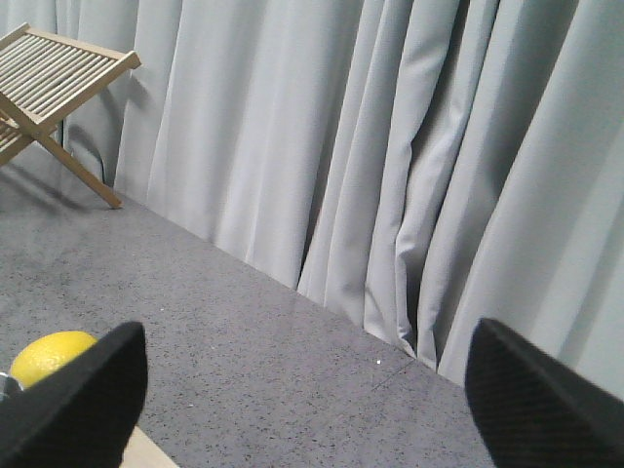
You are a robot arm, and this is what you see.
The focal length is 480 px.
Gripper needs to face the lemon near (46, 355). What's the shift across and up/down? 188 mm to the left, 135 mm down
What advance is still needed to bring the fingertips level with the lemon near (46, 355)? 190 mm
